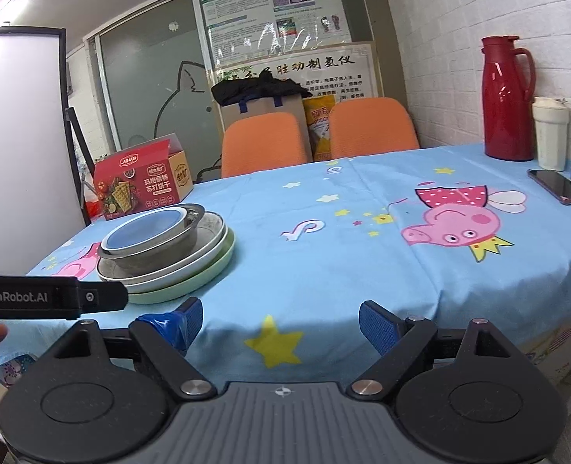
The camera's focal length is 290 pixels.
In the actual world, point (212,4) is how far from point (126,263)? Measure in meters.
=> 1.695 m
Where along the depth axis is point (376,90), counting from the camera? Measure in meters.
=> 1.439 m
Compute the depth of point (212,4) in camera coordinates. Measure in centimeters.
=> 127.1 cm
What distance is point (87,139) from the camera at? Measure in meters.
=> 1.717 m
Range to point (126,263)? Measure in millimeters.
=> 275 mm
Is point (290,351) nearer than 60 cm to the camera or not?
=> yep
